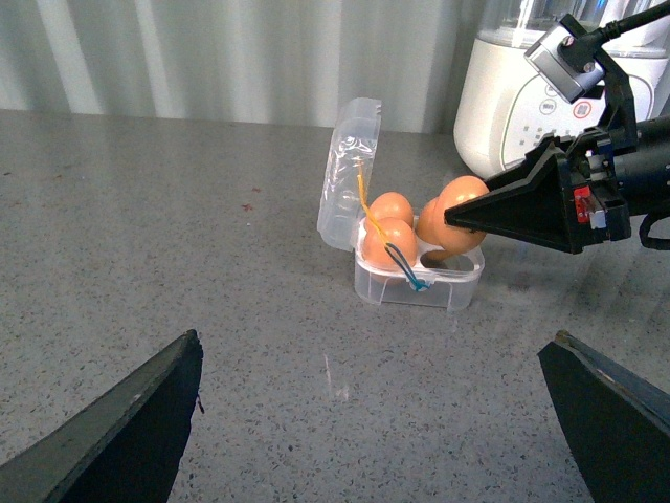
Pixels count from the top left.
Say the depth of pixel (632, 344). Use mm. Leave out the unit.
Answer:
307
which of pixel (288, 235) and pixel (303, 327) does the camera see from farther away
Answer:
pixel (288, 235)
Pixel (632, 344) from pixel (469, 348), distance? Use mm. Leave out the unit.
Answer:
127
